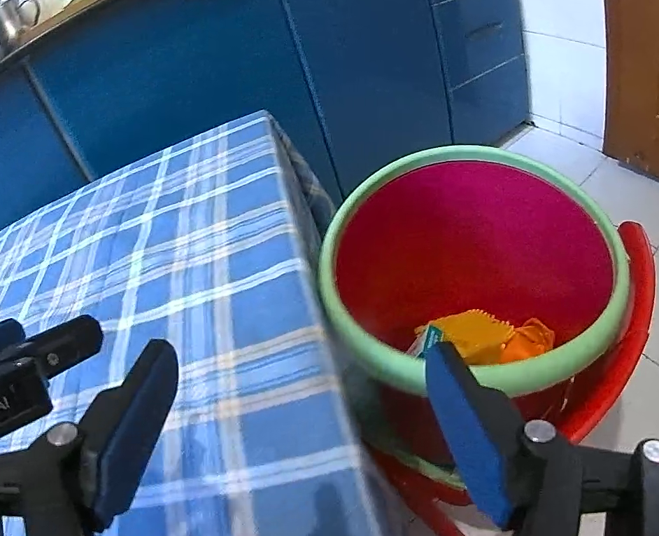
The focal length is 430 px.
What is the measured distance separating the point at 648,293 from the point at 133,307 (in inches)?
16.53

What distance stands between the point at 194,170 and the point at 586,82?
1167 millimetres

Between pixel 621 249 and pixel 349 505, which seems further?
pixel 621 249

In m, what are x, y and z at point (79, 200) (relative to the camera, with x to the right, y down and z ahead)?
(-0.357, -0.092, 0.533)

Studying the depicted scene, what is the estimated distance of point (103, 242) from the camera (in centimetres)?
42.2

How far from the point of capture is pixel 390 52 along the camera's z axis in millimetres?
881

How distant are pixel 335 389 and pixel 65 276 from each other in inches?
13.18

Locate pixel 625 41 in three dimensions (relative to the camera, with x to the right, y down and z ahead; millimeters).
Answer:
(773, -553, 788)

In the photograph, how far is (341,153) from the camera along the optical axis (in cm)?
94.9

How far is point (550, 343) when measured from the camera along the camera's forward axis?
41.7 cm

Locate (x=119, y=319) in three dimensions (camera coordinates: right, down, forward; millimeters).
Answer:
(-173, 46, 324)

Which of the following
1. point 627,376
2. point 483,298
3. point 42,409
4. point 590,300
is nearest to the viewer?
point 42,409

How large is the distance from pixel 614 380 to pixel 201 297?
1.019 ft

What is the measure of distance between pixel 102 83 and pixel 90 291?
436 millimetres

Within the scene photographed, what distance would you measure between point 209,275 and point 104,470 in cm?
27.9

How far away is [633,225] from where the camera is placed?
0.338 meters

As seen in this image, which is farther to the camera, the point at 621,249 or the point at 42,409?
the point at 621,249

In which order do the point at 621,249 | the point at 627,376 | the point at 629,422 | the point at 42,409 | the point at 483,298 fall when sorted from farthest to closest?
1. the point at 629,422
2. the point at 483,298
3. the point at 621,249
4. the point at 627,376
5. the point at 42,409

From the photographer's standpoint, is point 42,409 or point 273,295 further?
point 273,295

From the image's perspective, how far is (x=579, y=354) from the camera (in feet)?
0.721

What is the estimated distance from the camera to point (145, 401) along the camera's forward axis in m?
0.089

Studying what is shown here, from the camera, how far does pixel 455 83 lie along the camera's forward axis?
3.387 ft

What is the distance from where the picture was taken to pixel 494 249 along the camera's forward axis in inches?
17.23
